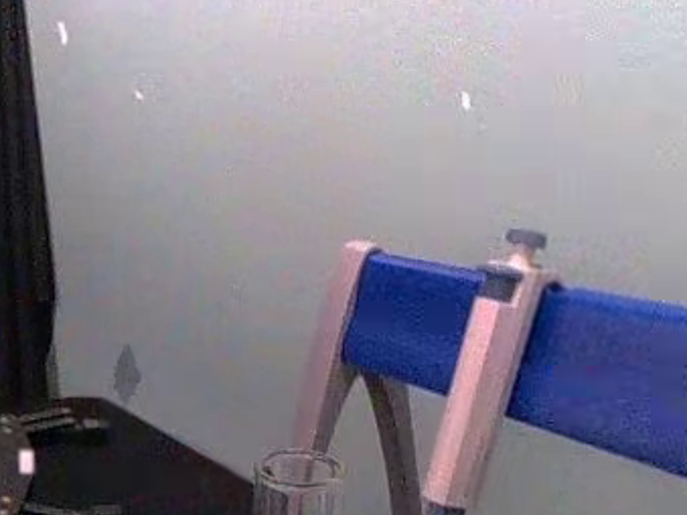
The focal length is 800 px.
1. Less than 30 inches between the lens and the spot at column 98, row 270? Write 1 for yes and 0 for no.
0
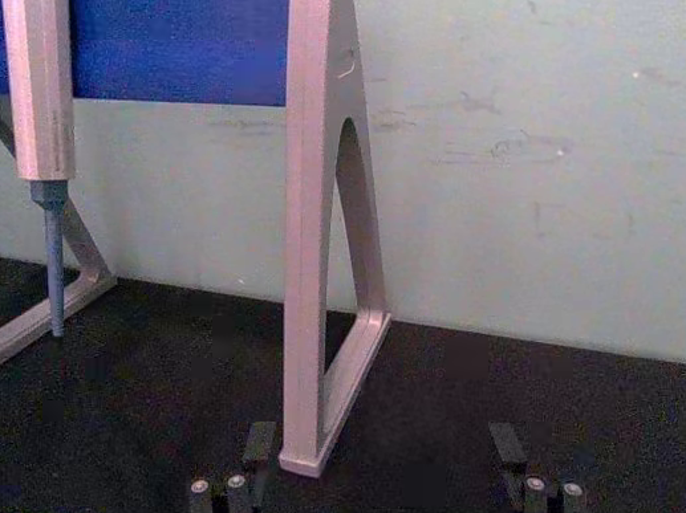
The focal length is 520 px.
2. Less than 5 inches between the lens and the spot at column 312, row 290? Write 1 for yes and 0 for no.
0
